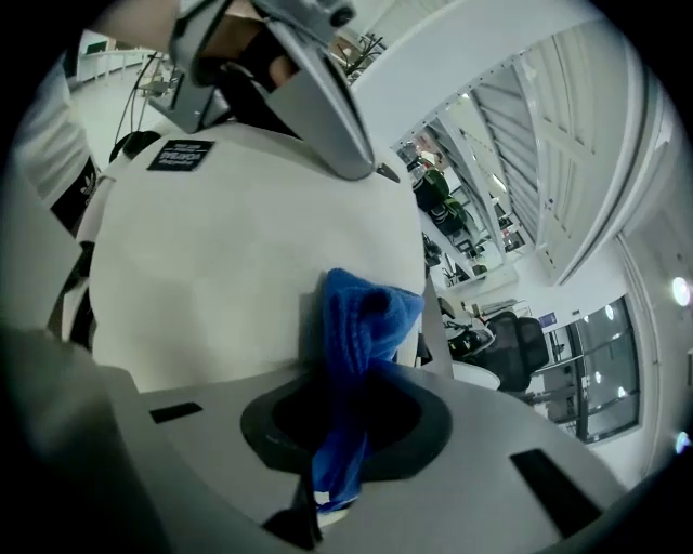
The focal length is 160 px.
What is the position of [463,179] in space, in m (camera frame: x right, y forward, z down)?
(0.936, 1.067, -0.825)

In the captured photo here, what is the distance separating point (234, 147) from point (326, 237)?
86mm

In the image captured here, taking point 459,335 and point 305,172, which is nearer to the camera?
point 305,172

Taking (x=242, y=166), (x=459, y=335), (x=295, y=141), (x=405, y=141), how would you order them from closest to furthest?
(x=242, y=166), (x=295, y=141), (x=405, y=141), (x=459, y=335)

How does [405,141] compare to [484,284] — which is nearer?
[405,141]

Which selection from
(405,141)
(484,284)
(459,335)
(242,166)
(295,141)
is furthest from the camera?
(484,284)

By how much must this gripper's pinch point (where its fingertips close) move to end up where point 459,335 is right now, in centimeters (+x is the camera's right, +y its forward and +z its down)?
(63.1, 70.1, 27.8)

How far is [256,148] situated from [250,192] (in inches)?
1.44

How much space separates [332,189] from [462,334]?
1.041 meters

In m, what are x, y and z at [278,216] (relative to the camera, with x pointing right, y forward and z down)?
(-0.040, 0.083, -0.034)

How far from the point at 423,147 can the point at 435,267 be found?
1.695 meters

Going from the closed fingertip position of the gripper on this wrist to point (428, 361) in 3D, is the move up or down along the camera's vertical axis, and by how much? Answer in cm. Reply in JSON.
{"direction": "down", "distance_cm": 15.0}

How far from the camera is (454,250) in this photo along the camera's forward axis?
138.6 cm

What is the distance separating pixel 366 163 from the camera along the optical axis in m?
0.092

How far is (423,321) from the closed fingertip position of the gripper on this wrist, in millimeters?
361

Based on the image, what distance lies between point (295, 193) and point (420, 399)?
0.409 ft

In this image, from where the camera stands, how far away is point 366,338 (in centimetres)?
9.0

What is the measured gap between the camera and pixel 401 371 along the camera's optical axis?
81 millimetres

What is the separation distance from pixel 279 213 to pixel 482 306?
18.200 feet

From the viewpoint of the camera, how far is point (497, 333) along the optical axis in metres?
0.803

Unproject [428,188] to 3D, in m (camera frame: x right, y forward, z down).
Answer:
(0.498, 0.916, -0.579)

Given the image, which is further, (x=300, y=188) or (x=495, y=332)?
(x=495, y=332)

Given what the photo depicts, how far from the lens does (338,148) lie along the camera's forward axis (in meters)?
0.082

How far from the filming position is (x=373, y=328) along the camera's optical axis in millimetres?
95

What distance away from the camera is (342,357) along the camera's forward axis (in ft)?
0.277

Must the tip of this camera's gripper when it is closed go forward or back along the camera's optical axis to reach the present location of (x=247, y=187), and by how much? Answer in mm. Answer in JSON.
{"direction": "back", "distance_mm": 31}

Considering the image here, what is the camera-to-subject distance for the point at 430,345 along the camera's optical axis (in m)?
0.380
